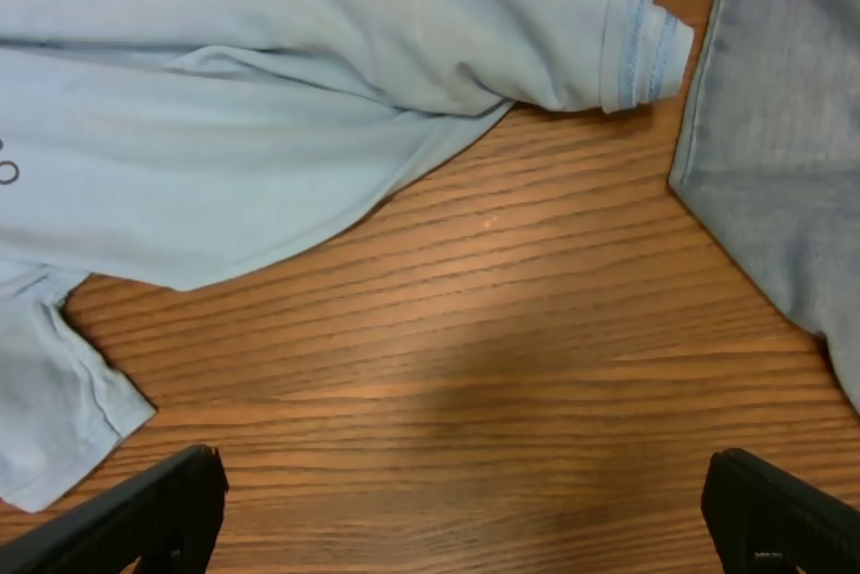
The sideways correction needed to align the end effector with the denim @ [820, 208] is 172mm right.
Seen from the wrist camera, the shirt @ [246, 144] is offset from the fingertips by 120mm left.
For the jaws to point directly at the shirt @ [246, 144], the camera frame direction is up.
